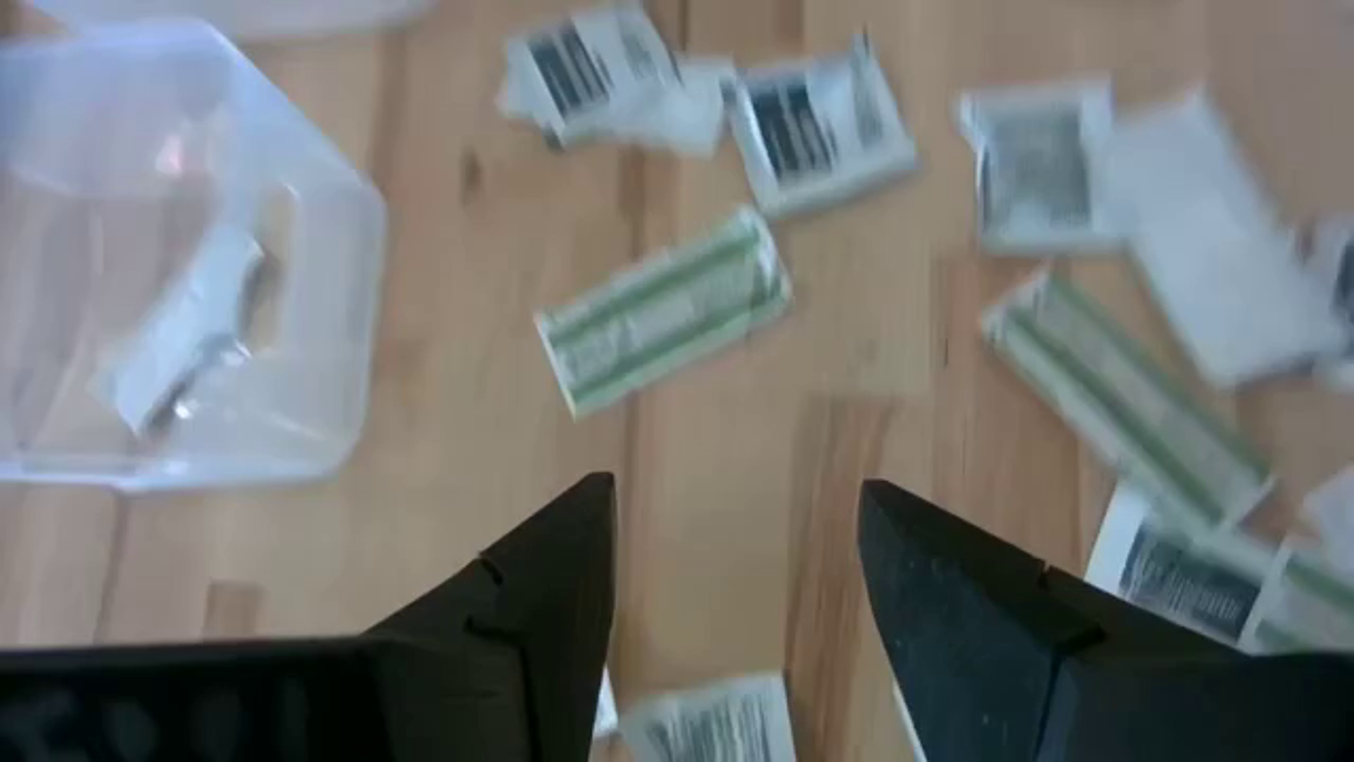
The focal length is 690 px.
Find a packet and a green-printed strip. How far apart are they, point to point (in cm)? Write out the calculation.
Packet: at (819, 134), depth: about 24.0 cm
Green-printed strip: at (1018, 314), depth: about 21.8 cm
Offset across the image: about 8.8 cm
Depth offset = 24.0 - 21.8 = 2.2 cm
Total distance = sqrt(offset across the image^2 + depth offset^2) = sqrt(8.8^2 + 2.2^2) = 9.1 cm
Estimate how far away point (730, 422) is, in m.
0.233
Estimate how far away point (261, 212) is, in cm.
28.3
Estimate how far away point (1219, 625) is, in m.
0.193
